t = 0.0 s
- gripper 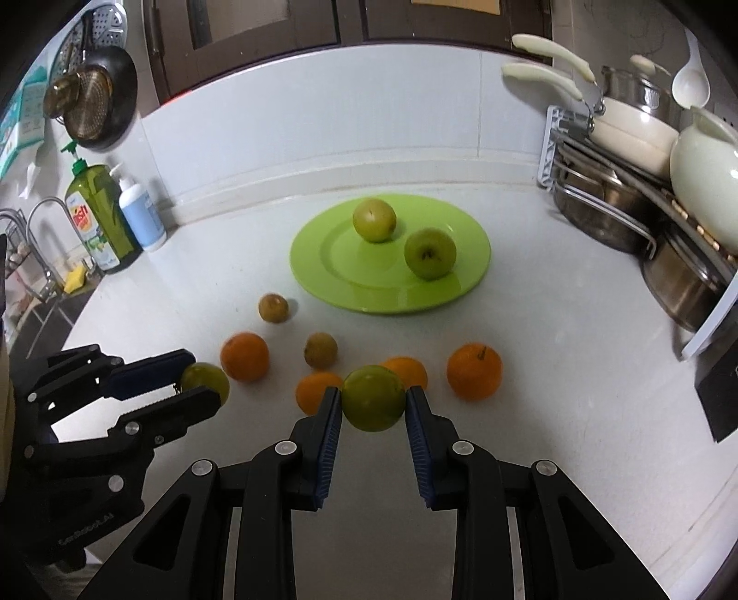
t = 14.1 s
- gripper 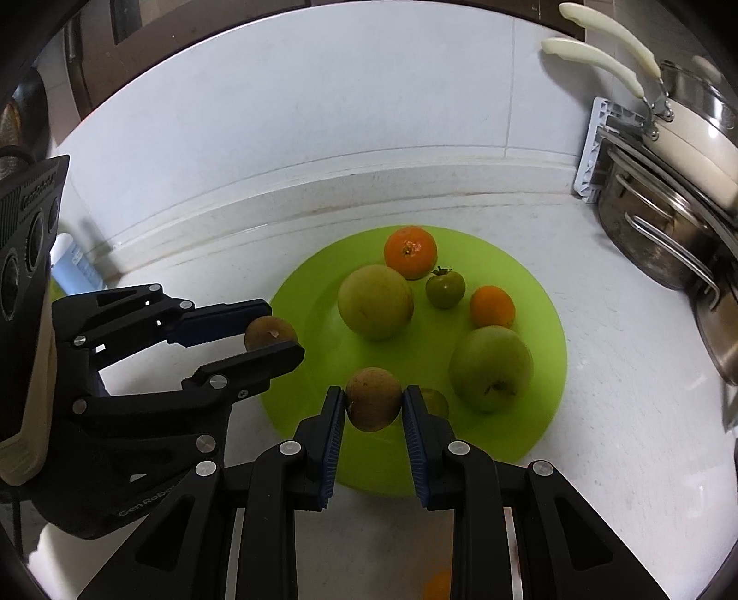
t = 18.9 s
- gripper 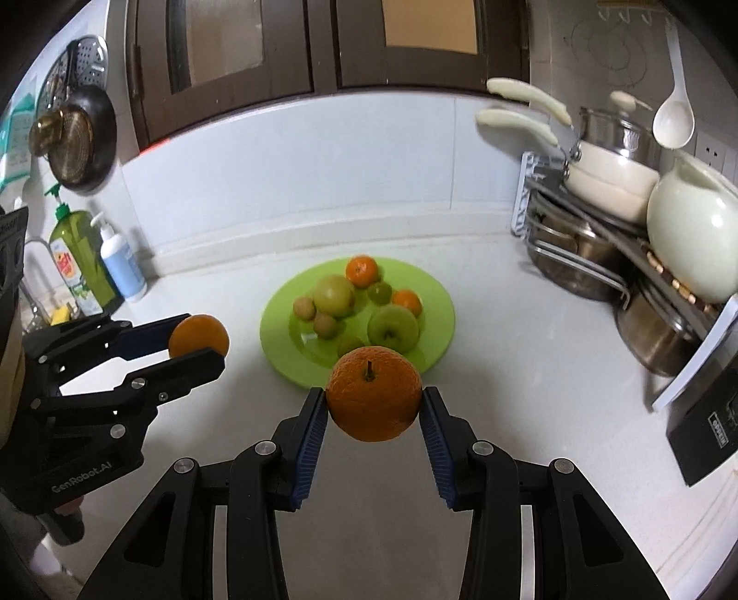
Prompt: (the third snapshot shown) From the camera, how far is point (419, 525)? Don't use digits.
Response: one hundred seventy-one millimetres

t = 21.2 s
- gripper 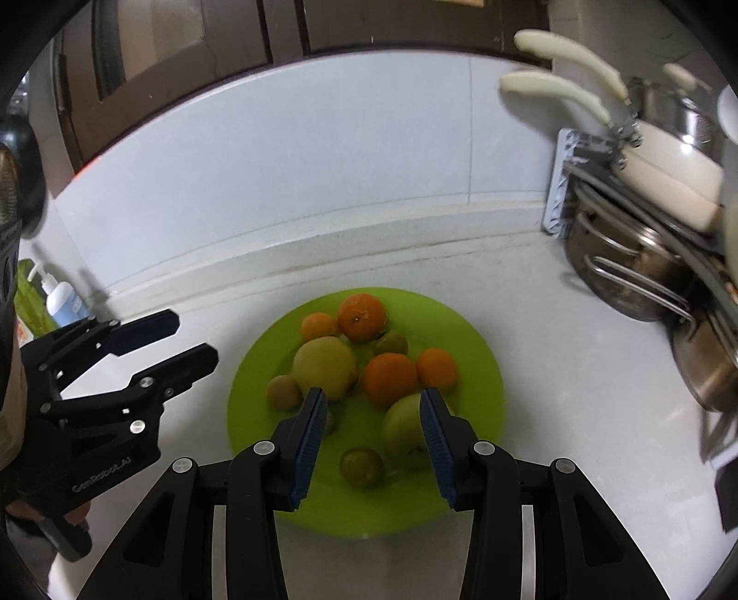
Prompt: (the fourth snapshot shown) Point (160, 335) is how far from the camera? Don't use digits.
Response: one hundred fifty-one millimetres

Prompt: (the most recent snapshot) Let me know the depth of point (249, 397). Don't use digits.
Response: two hundred eighteen millimetres

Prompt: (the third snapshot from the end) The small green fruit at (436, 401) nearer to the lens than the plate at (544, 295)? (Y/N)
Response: Y

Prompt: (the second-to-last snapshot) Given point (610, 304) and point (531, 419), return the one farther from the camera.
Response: point (610, 304)

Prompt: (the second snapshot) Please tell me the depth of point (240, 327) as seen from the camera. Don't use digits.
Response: one hundred forty-six millimetres

